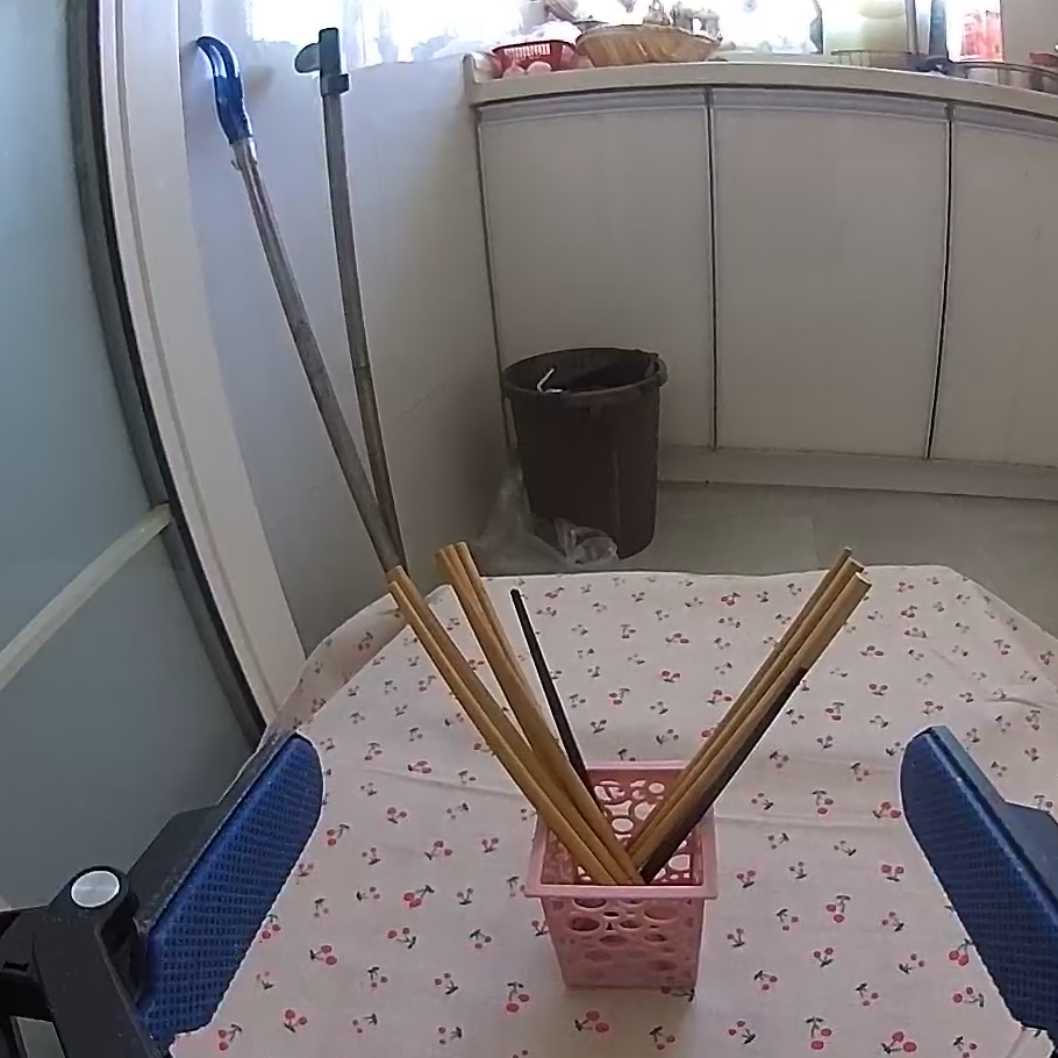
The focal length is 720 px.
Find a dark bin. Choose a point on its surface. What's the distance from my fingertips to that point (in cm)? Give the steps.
Where the fingertips would meet: at (614, 726), depth ≈ 13.1 cm
Dark bin: at (586, 407), depth ≈ 101.2 cm
Ahead = object depth - fingertip depth = 101.2 - 13.1 = 88.1 cm
Right of the fingertips ≈ -4.1 cm
Down from the fingertips ≈ -22.3 cm
Straight-line distance = √(ahead² + right² + down²) = √(88.1² + (-4.1)² + (-22.3)²) = 91.0 cm
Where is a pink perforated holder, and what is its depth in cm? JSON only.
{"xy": [612, 937], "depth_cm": 28.2}
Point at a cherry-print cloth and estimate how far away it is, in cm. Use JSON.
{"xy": [398, 1042], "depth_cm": 28.0}
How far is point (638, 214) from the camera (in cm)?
111.7
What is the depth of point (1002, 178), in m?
0.956
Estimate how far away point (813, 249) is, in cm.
109.3
